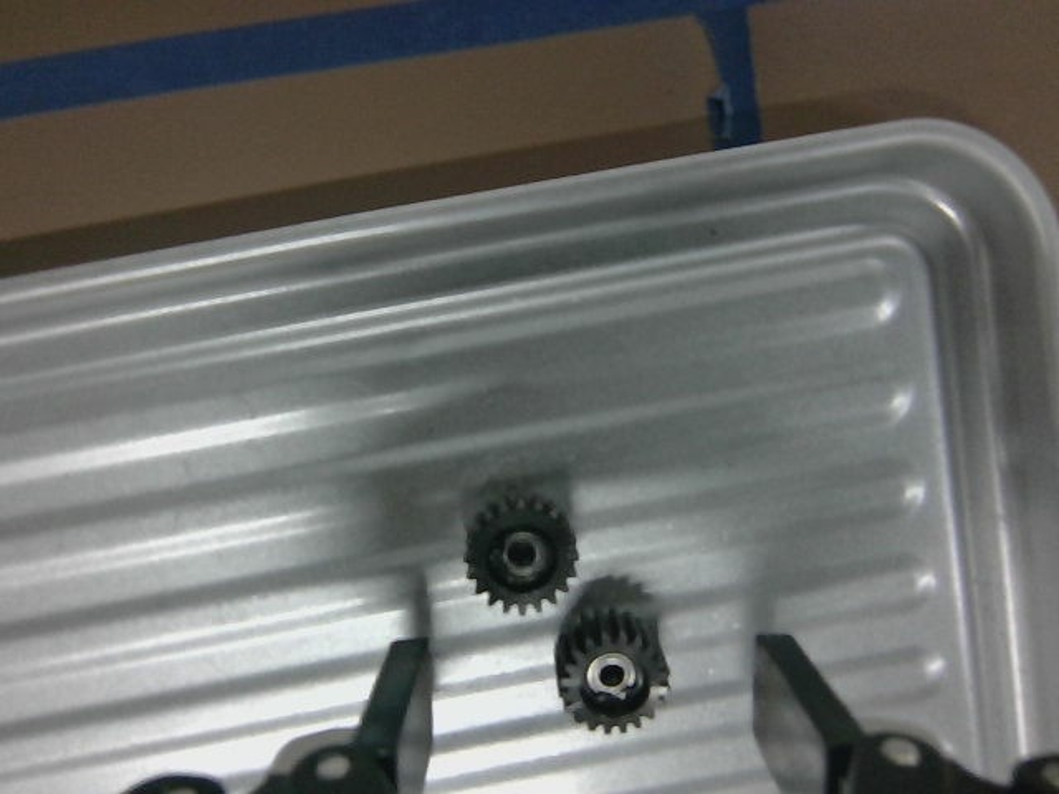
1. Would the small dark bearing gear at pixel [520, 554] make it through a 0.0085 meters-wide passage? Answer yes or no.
no
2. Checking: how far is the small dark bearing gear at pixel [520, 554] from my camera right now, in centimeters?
14.3
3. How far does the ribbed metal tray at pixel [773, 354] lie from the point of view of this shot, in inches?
5.9
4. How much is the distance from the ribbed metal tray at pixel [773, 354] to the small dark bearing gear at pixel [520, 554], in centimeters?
6.3
